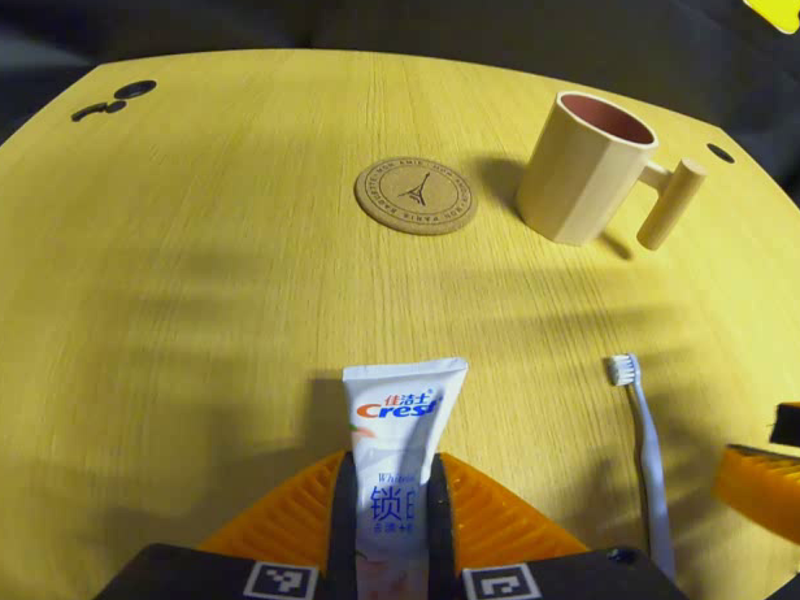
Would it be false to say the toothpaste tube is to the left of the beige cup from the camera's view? No
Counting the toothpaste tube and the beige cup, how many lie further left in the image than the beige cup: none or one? One
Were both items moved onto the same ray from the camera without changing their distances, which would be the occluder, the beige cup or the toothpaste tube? The toothpaste tube
